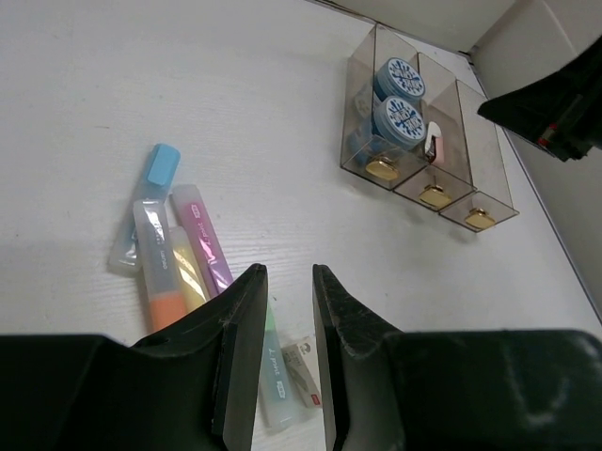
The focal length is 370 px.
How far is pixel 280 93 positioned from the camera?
0.445 metres

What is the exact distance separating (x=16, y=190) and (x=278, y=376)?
23.8cm

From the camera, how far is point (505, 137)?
2.341 ft

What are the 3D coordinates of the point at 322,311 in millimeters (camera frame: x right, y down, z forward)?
(5, 22, 98)

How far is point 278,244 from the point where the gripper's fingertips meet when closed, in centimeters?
20.5

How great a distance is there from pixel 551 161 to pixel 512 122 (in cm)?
45.6

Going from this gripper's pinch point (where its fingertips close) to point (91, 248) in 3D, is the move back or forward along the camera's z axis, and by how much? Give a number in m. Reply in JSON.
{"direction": "forward", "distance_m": 0.122}

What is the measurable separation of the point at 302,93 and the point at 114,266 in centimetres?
31.0

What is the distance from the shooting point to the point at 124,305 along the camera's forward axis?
26.6 centimetres

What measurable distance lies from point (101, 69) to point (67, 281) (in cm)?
20.4

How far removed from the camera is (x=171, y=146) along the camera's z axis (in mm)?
340

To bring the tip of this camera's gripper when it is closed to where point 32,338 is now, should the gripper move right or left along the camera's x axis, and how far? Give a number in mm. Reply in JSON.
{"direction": "left", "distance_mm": 20}

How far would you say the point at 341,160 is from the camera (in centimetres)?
44.2

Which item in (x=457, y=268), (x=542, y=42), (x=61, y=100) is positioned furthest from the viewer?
(x=542, y=42)

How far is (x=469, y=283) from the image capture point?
0.473 metres

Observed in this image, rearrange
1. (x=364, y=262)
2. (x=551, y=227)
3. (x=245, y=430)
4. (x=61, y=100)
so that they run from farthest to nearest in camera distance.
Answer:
1. (x=551, y=227)
2. (x=364, y=262)
3. (x=61, y=100)
4. (x=245, y=430)

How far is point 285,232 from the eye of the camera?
1.193 ft

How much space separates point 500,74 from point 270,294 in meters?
0.756

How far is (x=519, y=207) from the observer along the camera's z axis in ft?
2.054

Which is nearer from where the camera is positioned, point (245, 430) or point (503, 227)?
point (245, 430)

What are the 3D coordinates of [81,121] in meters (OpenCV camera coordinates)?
(-0.188, -0.092, 0.307)

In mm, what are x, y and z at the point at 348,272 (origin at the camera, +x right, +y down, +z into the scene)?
(46, 44, 382)

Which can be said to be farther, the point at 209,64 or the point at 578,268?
the point at 578,268

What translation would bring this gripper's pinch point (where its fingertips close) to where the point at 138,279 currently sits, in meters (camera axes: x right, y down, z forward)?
(-0.119, 0.021, 0.129)

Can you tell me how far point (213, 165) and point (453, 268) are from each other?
0.321m

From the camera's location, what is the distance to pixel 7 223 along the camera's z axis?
0.252 meters

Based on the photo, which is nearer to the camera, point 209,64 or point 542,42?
point 209,64
